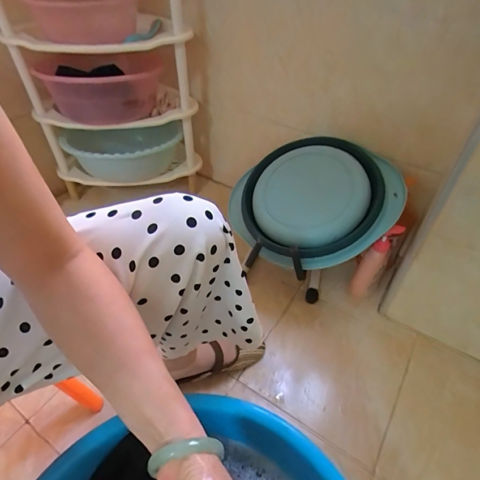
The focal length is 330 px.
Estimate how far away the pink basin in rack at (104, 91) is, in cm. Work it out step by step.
Endpoints: (31, 73), (162, 69)
True span ≈ 37.6 cm
Span in pixels = √((162 - 31)² + (73 - 69)²) = 131 px
Depth = focal length × true span / span in pixels = 330 × 37.6 / 131 = 94.7 cm
